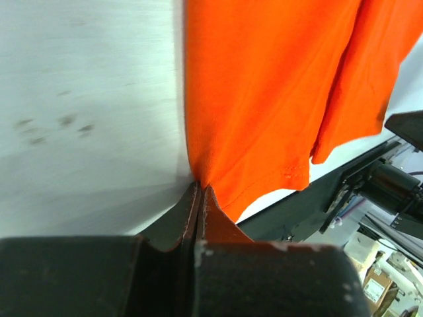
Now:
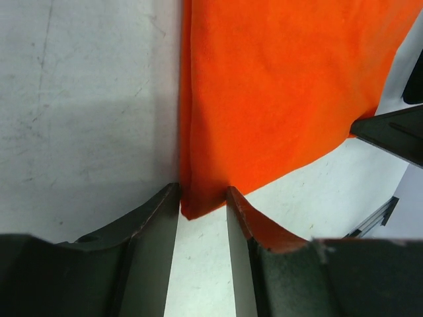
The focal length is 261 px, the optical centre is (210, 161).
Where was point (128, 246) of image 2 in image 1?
on the gripper
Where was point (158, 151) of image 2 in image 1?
moved
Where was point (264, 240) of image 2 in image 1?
on the gripper
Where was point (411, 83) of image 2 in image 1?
out of view
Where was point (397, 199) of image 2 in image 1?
out of view
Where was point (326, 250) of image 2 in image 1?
on the gripper
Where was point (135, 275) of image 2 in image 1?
on the gripper
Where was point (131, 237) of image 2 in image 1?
on the gripper
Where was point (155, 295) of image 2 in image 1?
on the gripper
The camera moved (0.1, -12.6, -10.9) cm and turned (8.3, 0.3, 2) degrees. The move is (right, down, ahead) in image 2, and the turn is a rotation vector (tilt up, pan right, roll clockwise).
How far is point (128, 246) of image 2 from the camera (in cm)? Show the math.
Same point in image 1: it moves with the camera, so can't triangulate
Depth by eye ≈ 6.8 cm
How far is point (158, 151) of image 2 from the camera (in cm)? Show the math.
Same point in image 1: it moved, so can't triangulate
Depth by eye ≈ 13.3 cm
